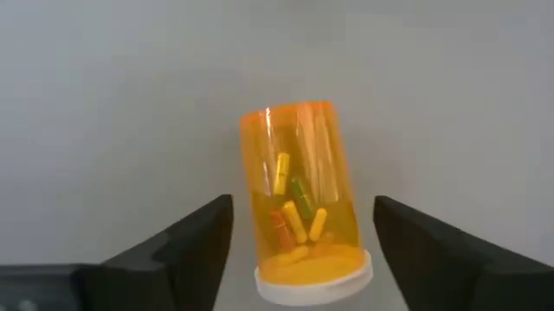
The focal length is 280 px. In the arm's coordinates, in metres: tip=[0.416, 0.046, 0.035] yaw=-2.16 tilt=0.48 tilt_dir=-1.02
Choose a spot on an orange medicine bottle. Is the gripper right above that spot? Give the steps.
Orange medicine bottle: at (302, 207)
Spot straight below the gripper: (305, 206)
Offset right in the picture: about -0.006 m
Offset up in the picture: about 0.001 m
Picture right, in the arm's axes = (cos(yaw), sin(yaw)) = (cos(-2.16), sin(-2.16)) = (-0.556, -0.831)
Picture up, in the arm's axes = (-sin(yaw), cos(yaw)) = (0.831, -0.556)
Move = offset right * picture right + offset up * picture up = -0.006 * (-0.556, -0.831) + 0.001 * (0.831, -0.556) = (0.004, 0.004) m
New position = tip + move = (0.416, 0.046) + (0.004, 0.004) = (0.420, 0.050) m
Length of the move = sqrt(0.004^2 + 0.004^2) = 0.006 m
Lined up (within 0.02 m)? 0.006 < 0.02, so yes
